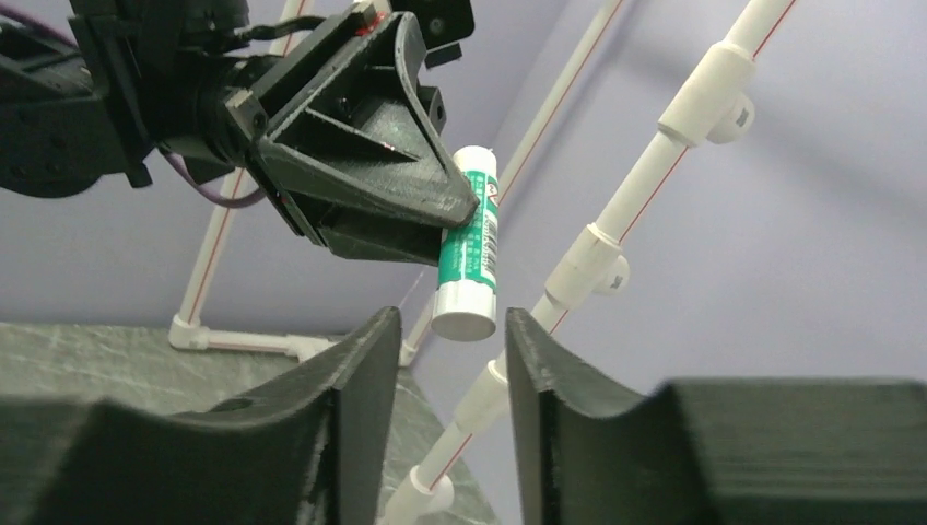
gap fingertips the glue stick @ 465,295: 0.4 in.
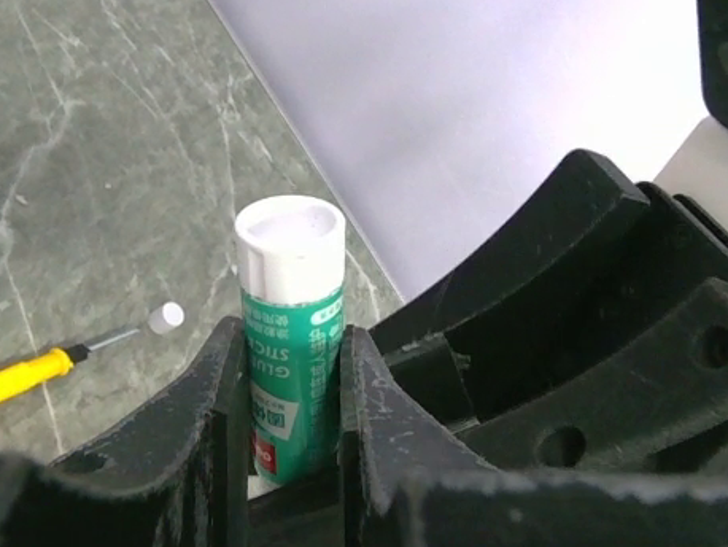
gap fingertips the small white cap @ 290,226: 1.5 in.
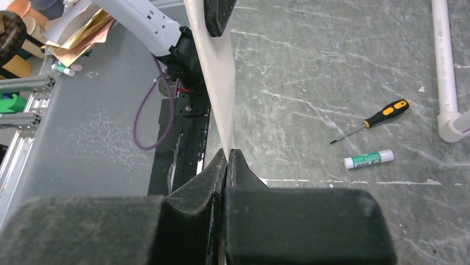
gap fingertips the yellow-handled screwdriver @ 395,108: 17.0 in.
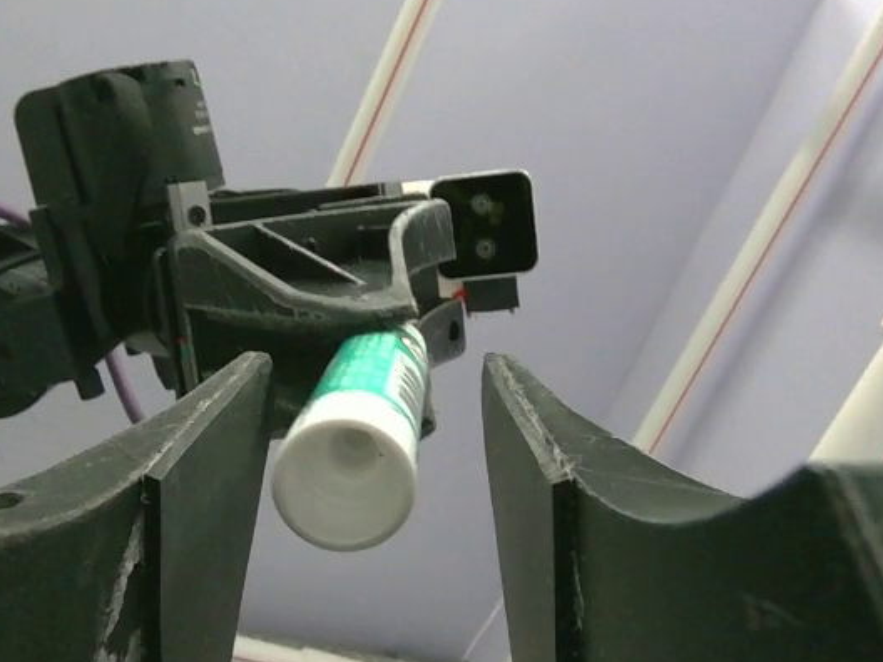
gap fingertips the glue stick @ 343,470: 1.5 in.
